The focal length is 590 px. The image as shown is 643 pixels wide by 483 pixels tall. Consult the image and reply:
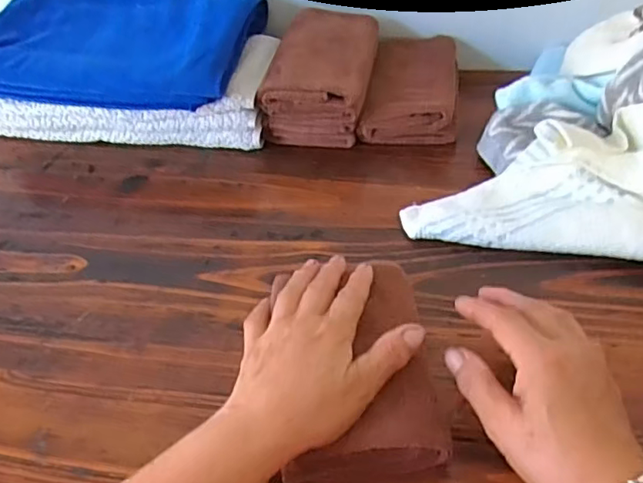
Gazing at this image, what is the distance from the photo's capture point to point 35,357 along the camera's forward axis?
45.9 cm

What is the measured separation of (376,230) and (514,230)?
4.57 inches

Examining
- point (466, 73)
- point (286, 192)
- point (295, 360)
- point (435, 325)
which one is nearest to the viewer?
point (295, 360)

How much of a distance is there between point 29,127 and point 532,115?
53.7cm

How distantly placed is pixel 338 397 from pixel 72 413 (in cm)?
20.6

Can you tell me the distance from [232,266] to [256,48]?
27.2 centimetres

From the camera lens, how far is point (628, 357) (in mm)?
412

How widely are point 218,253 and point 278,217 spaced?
67 mm

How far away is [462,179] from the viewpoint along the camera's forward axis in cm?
57.0

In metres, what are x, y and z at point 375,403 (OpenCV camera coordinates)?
(0.033, 0.099, 0.360)

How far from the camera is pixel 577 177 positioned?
0.507m

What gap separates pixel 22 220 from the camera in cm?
57.9

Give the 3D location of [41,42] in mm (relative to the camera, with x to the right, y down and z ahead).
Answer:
(-300, -213, 625)

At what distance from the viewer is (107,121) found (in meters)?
0.634

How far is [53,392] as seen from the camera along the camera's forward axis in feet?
1.426

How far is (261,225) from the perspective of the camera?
1.787 ft

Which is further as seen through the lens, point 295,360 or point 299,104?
point 299,104

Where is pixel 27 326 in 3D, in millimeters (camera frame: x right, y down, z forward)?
(-242, 70, 481)

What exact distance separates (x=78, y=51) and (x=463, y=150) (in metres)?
0.414

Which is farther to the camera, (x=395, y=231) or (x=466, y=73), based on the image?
(x=466, y=73)

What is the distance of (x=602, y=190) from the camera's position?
49.8 cm

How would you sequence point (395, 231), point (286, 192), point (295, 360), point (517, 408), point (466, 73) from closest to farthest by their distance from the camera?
point (517, 408) < point (295, 360) < point (395, 231) < point (286, 192) < point (466, 73)

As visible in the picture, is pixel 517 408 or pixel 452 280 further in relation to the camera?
pixel 452 280
